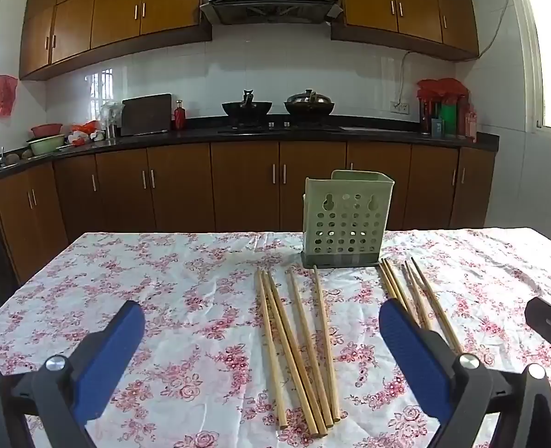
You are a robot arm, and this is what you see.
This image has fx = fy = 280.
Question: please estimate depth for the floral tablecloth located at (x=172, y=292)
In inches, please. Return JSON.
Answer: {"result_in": 14.4}

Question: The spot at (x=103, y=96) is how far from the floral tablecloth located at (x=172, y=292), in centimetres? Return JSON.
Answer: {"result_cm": 220.2}

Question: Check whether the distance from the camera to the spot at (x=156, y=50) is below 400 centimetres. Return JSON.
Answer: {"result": true}

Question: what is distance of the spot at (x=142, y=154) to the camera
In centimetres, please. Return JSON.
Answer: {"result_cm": 145.1}

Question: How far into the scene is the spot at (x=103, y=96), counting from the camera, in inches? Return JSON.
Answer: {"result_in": 71.1}

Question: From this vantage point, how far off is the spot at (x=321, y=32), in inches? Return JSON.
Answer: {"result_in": 67.5}

